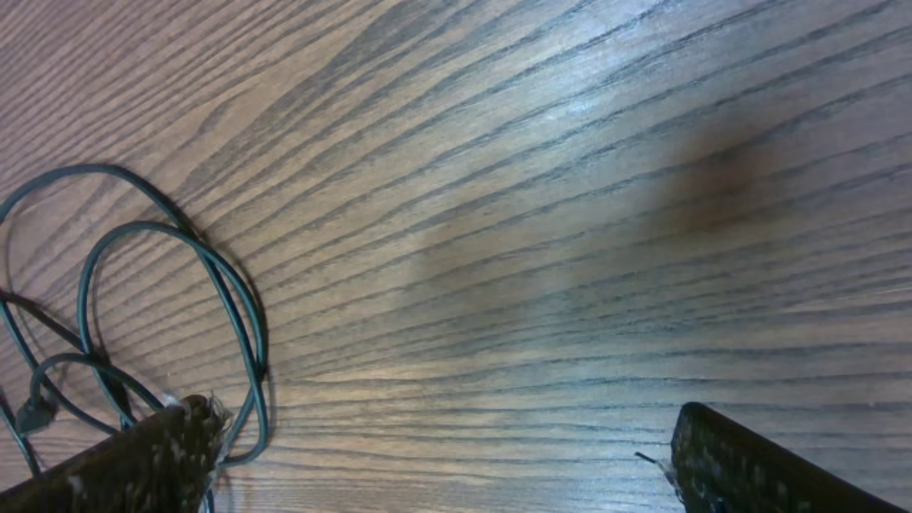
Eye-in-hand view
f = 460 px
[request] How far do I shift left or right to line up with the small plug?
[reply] left: 27.6 cm
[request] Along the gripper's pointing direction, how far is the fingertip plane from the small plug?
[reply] 15.8 cm
